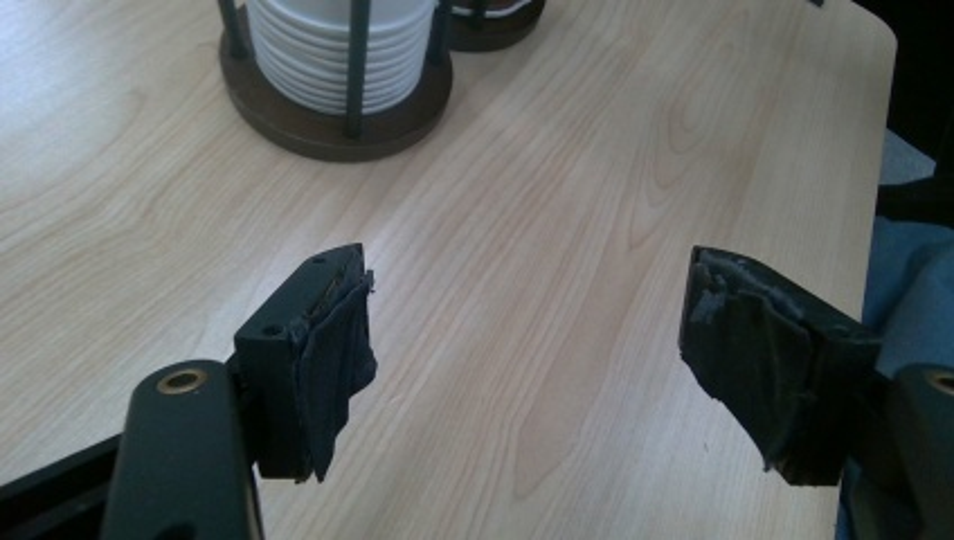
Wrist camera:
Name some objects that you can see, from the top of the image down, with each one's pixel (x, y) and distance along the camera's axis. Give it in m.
- round dark plate rack: [475, 32], 0.263 m
- white plate stack: [300, 46], 0.185 m
- round dark plate rack: [354, 136], 0.212 m

